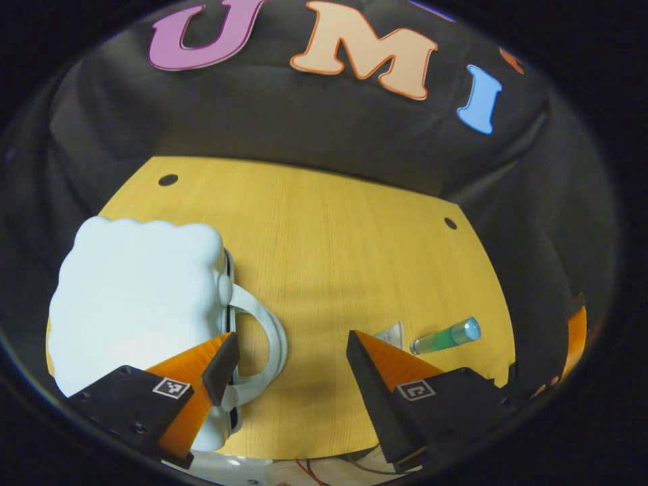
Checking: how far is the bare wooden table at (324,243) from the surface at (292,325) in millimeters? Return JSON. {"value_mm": 195}
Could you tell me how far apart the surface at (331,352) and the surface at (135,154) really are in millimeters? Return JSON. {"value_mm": 791}
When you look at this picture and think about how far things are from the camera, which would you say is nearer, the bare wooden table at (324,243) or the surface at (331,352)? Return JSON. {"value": "surface at (331,352)"}
